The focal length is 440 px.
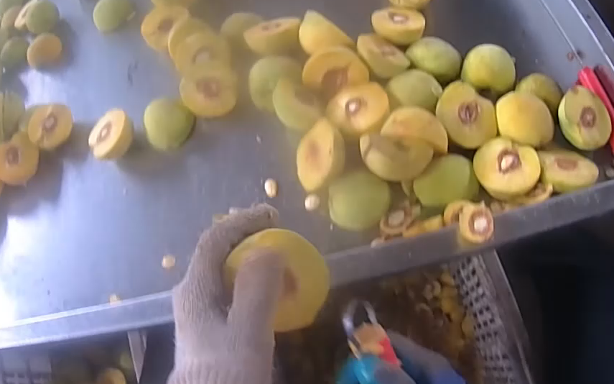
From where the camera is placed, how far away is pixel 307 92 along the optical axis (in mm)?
447

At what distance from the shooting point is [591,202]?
1.106 ft

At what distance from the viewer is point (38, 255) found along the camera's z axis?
466mm

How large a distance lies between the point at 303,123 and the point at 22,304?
0.403 m

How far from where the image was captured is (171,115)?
18.64 inches

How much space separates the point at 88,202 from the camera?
1.572ft

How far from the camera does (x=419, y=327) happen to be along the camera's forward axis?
0.659 m

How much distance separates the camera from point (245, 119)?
49.1 centimetres

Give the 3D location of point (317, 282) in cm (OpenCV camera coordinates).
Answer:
(0.7, 6.1, 29.4)

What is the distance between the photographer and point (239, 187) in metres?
0.455

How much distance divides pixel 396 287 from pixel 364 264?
0.363 m

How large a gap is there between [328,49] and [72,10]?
1.694 feet

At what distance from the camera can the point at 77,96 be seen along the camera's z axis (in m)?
0.568

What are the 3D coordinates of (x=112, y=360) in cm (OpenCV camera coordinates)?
(-36.6, 31.3, 72.9)

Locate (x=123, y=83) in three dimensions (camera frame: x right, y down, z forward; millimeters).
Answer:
(-248, -152, 555)
